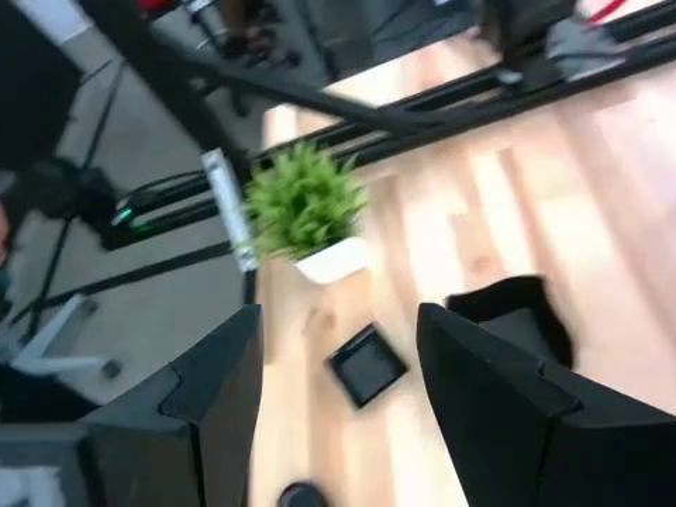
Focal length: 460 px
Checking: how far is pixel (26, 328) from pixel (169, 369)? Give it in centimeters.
248.0 cm.
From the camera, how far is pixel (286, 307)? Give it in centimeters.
52.0 cm.
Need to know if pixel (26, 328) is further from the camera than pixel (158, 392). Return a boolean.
True
